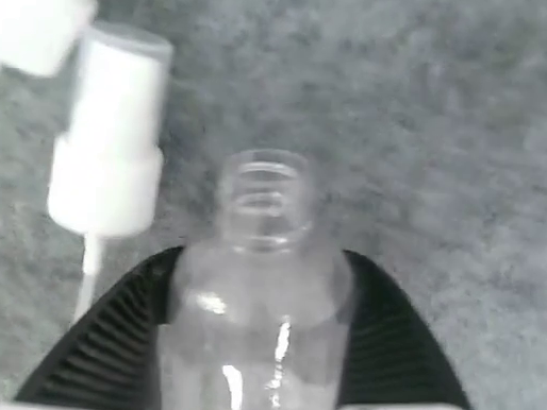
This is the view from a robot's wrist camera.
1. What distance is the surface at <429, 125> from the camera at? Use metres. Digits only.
0.122
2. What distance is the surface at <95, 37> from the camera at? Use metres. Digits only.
0.098
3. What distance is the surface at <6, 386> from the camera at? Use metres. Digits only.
0.159
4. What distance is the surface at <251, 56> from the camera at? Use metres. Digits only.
0.114
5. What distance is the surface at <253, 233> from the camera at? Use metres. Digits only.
0.120
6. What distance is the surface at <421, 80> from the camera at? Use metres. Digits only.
0.116
